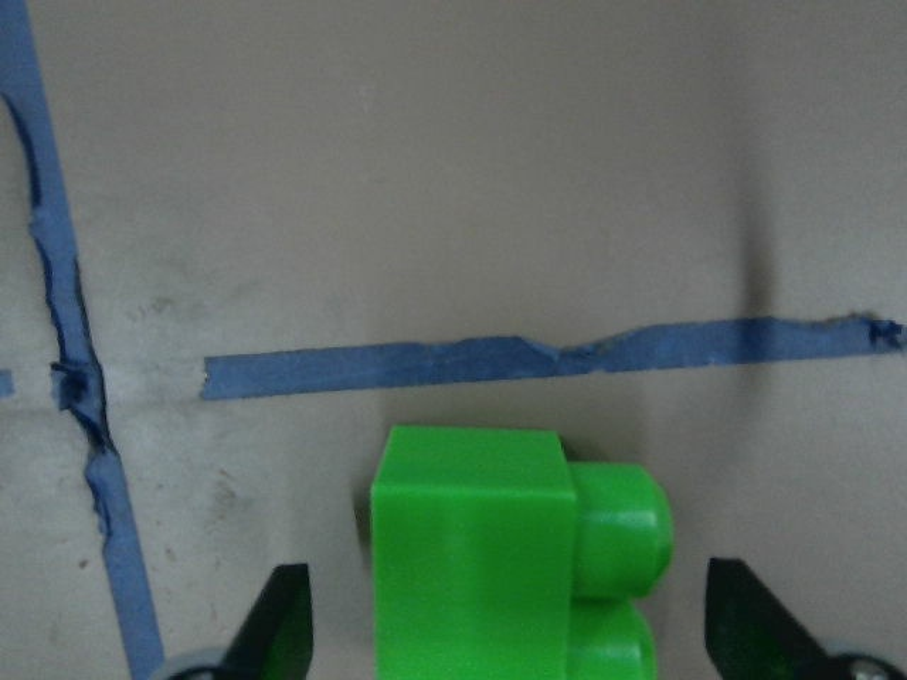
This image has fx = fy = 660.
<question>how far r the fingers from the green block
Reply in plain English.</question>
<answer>Around 0.043 meters, I'd say.</answer>
